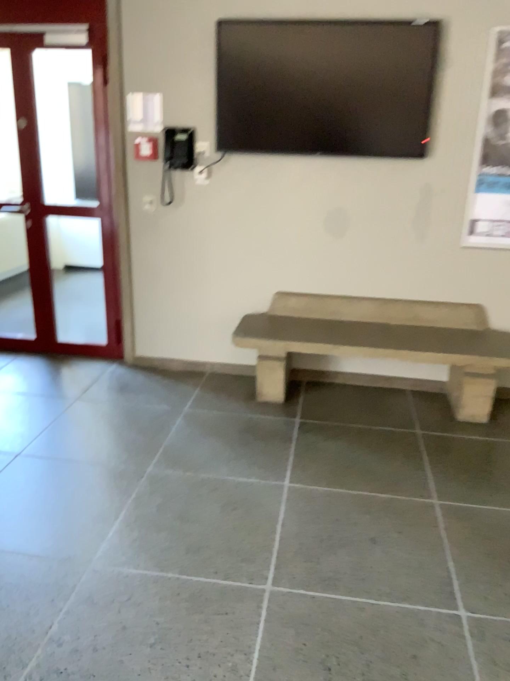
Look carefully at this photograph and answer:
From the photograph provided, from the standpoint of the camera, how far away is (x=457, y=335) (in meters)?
3.43

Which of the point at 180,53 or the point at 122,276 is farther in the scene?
the point at 122,276

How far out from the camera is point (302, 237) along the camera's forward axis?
145 inches

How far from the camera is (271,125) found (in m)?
3.44

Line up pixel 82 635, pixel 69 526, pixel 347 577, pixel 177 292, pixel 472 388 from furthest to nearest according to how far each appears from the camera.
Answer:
pixel 177 292, pixel 472 388, pixel 69 526, pixel 347 577, pixel 82 635

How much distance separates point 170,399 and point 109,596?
1638 mm

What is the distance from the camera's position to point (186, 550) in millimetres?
2260

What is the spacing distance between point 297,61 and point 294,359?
1747 mm

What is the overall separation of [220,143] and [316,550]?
2446mm

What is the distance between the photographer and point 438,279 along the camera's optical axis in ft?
11.8

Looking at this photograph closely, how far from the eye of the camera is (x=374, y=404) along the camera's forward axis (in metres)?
3.57

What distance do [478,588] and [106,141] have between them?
129 inches

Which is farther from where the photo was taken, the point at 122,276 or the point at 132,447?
the point at 122,276

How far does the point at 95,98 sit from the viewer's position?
3.66 meters

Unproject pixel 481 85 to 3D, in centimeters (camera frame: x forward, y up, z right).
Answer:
(323, 140, 129)

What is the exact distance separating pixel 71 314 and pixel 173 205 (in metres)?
1.66

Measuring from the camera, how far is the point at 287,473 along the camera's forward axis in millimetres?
2803

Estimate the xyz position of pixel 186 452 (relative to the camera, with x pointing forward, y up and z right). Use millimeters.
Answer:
(2982, -623, -356)

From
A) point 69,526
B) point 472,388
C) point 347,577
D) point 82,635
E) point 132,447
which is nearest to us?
point 82,635

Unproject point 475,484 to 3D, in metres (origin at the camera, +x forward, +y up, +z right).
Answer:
(2.74, -0.73, 1.07)

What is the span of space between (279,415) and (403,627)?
1.62 meters

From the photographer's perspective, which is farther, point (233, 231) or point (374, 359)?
point (233, 231)

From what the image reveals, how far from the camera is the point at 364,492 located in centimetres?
266
